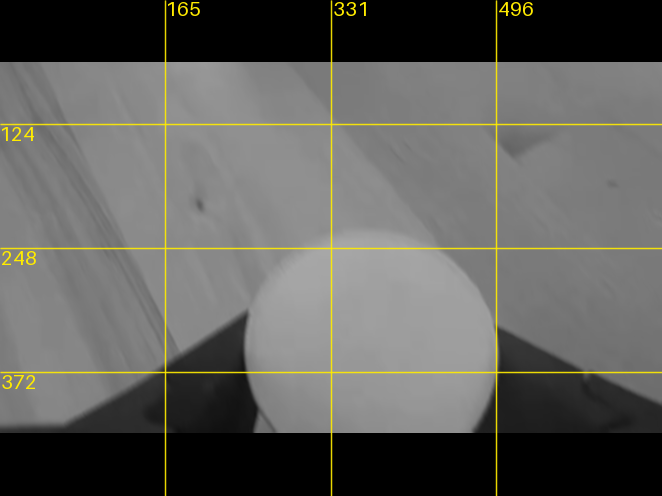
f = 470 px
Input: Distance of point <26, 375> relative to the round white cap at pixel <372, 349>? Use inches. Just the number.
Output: 4.8
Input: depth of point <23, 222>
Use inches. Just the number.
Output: 6.7
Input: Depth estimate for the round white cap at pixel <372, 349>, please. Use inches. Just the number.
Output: 3.1
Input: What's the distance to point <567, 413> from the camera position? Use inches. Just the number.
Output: 2.6
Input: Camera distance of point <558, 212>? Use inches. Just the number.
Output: 6.7
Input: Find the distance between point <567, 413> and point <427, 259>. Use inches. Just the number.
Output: 1.3
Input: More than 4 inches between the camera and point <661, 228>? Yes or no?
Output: yes
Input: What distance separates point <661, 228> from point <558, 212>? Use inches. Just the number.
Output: 1.4
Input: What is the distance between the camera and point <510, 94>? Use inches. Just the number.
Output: 7.8
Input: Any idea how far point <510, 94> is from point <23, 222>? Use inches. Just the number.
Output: 7.8
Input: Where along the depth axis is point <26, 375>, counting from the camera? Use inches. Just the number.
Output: 5.6
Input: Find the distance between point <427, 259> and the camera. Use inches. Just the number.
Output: 3.4
